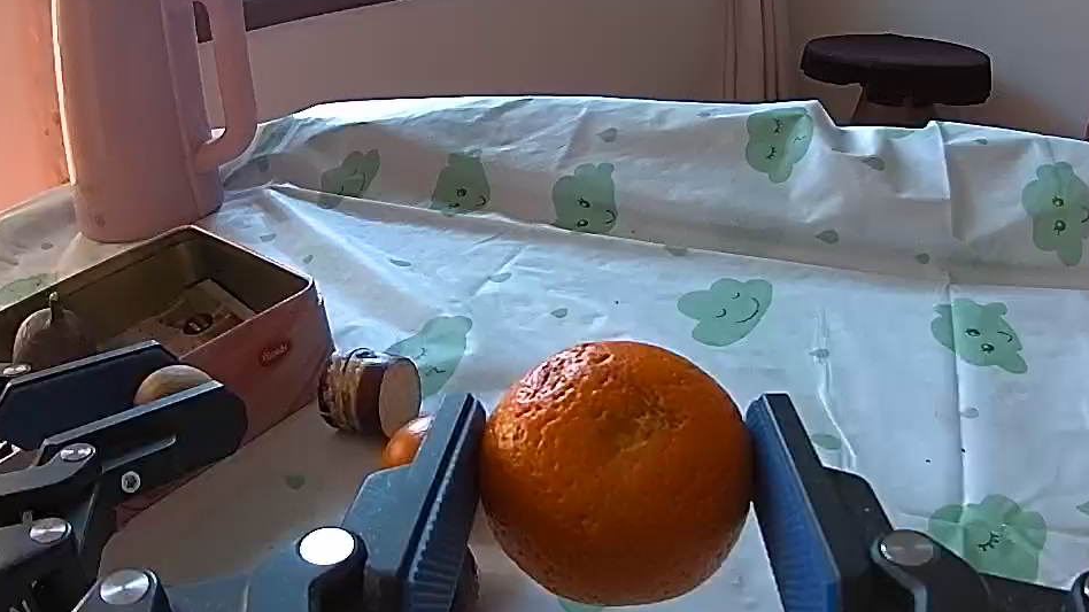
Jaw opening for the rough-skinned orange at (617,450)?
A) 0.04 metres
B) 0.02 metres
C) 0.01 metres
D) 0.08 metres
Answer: A
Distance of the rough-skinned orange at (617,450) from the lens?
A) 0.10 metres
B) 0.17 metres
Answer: A
